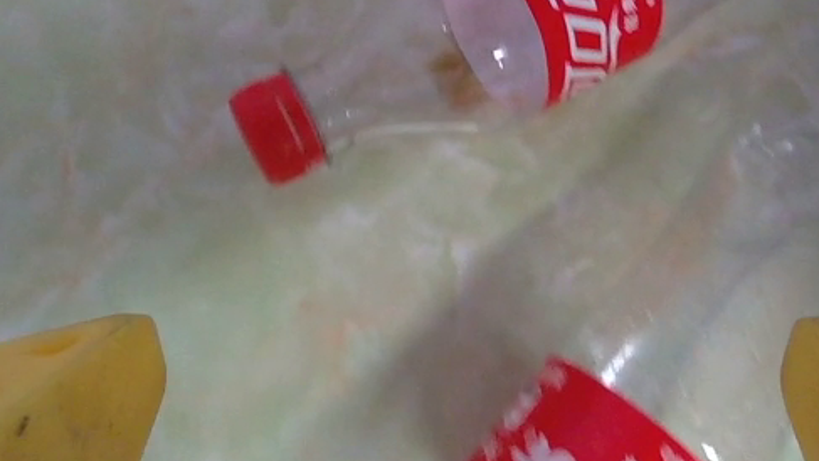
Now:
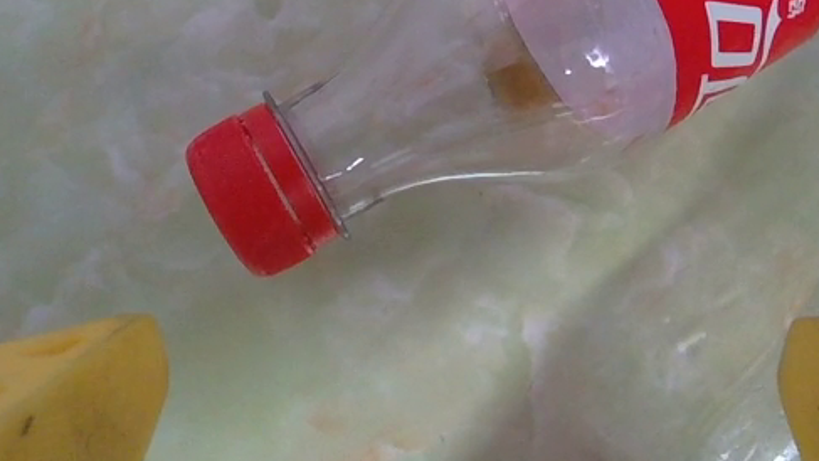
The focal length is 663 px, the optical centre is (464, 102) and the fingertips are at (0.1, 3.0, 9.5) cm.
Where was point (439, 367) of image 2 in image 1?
[391, 273]
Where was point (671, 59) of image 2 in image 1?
[545, 54]
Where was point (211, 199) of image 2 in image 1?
[245, 131]
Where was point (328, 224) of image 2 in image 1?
[321, 153]
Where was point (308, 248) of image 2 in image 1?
[307, 168]
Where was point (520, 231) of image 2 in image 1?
[454, 183]
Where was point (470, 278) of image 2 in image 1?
[414, 213]
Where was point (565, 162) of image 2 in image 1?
[482, 123]
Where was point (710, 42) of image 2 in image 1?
[570, 43]
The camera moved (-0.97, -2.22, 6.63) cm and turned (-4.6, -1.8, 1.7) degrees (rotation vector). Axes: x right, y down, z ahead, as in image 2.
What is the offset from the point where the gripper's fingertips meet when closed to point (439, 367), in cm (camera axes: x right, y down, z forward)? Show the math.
In image 1: (391, 273)
Lens distortion: small
Corrected for the turn = (391, 273) rotated by (4.6, 1.8, -1.7) degrees = (417, 219)
Parallax in y = 219 − 367 = -148 px
Pixels from centre = 219 − 102 = 117 px
Depth = (focal length × move down − pixels from centre × move ahead) ÷ parallax = (663 × (-2.22) − 117 × 6.63) ÷ (-148) = (-1471.86 − 775.71) ÷ (-148) = -2247.57 ÷ (-148) = 15.2 cm
Right of the camera = (x − centre x) × depth ÷ focal length = (439 − 464) × 15.2 ÷ 663 = -0.6 cm
Down from the camera = (y − centre y) × depth ÷ focal length = (367 − 102) × 15.2 ÷ 663 = 6.1 cm
From the fingertips = (right, down, depth) − fingertips = (-0.6, 6.1, 15.2) − (0.1, 3.0, 9.5) = (-0.7, 3.1, 5.7) cm
Is that point where the fingertips would close? no
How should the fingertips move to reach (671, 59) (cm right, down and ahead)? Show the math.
In image 1: (545, 54)
Lens distortion: small
Corrected for the turn = (545, 54) rotated by (4.6, 1.8, -1.7) degrees = (565, -3)
Parallax in x = 565 − 671 = -106 px
Pixels from centre = 565 − 464 = 101 px
Depth = (focal length × move right − pixels from centre × move ahead) ÷ parallax = (663 × (-0.97) − 101 × 6.63) ÷ (-106) = (-643.11 − 669.63) ÷ (-106) = -1312.74 ÷ (-106) = 12.4 cm
Right of the camera = (x − centre x) × depth ÷ focal length = (671 − 464) × 12.4 ÷ 663 = 3.9 cm
Down from the camera = (y − centre y) × depth ÷ focal length = (59 − 102) × 12.4 ÷ 663 = -0.8 cm
From the fingertips = (right, down, depth) − fingertips = (3.9, -0.8, 12.4) − (0.1, 3.0, 9.5) = (3.8, -3.8, 2.9) cm
Is that point where the fingertips would close? no
